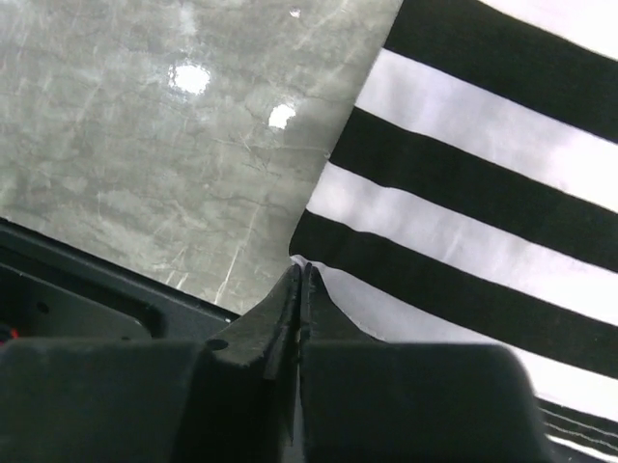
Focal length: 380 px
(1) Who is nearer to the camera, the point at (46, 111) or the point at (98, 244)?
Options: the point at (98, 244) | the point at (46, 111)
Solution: the point at (46, 111)
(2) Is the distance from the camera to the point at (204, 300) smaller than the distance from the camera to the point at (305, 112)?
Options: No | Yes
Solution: No
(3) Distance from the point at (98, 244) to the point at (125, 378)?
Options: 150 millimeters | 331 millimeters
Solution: 150 millimeters
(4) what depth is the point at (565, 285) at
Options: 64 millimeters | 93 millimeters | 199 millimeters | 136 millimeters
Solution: 136 millimeters
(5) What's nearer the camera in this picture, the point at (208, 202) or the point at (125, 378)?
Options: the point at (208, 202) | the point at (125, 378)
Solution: the point at (125, 378)
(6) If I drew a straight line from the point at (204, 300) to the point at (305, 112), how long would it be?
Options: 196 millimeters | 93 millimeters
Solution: 93 millimeters
